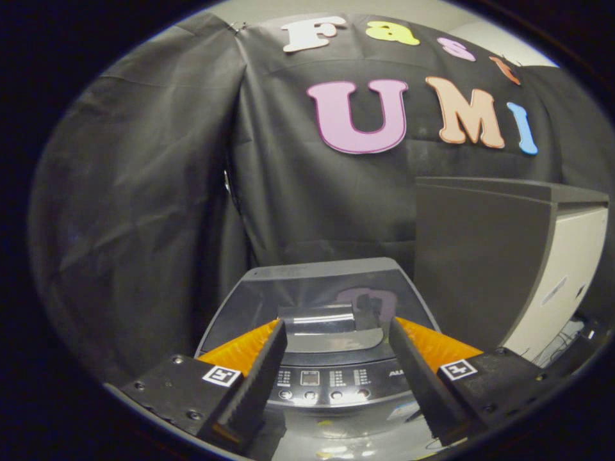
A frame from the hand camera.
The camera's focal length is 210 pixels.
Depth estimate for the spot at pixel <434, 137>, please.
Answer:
0.361 m.
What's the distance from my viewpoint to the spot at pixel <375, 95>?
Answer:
0.358 m.
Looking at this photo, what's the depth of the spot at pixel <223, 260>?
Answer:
0.466 m.
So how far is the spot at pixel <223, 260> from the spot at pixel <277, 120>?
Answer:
0.385 m.
